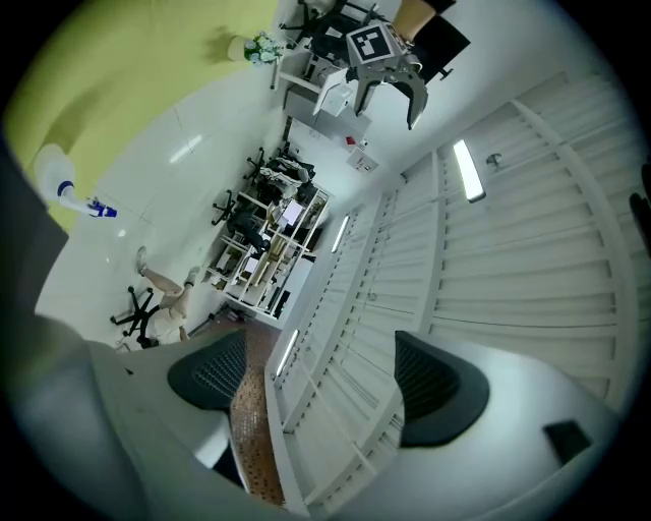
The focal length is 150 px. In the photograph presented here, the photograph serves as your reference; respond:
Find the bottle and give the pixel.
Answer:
(64,188)

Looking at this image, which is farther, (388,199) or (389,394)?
(388,199)

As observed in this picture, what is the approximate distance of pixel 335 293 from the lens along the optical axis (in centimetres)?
353.6

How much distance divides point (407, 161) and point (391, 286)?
2.53 m

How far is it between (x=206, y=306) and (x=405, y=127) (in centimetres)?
668.2

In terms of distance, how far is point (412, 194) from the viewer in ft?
8.50

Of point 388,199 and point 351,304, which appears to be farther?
point 388,199

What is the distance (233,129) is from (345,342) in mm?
3484

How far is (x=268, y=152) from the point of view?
2798mm

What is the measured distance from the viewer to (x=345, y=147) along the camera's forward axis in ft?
7.97

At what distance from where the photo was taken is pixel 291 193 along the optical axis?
2774 millimetres

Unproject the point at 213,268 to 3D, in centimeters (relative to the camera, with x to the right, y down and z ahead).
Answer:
(-254.2, 25.1, 319.5)

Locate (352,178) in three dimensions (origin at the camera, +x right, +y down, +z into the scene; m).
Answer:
(0.777, -1.951, 3.514)

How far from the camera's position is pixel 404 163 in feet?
8.67

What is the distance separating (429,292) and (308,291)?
11.416ft

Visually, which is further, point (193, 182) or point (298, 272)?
point (298, 272)

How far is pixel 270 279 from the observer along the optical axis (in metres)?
3.67

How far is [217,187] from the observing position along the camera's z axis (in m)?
1.94
